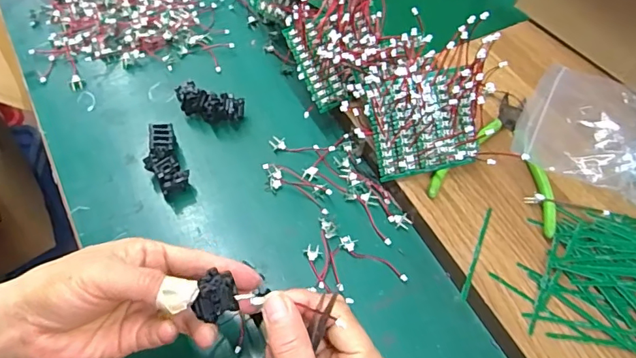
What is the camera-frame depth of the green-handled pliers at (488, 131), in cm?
42.3
